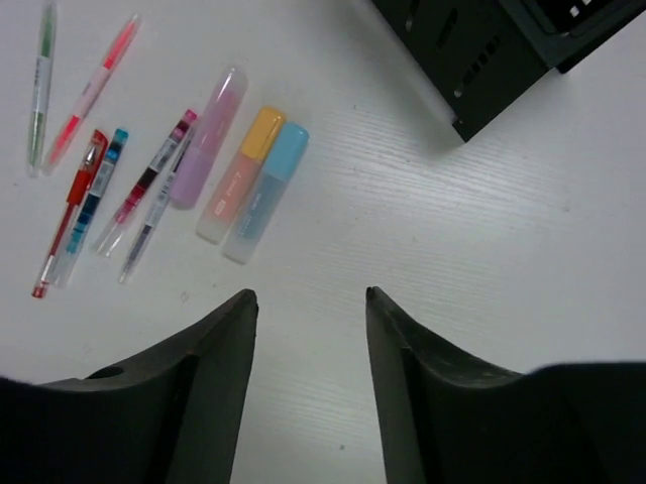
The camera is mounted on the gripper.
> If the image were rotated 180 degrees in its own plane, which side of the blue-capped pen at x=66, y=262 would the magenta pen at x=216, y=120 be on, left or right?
left
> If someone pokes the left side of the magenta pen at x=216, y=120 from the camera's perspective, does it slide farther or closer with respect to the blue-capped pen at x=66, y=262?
farther
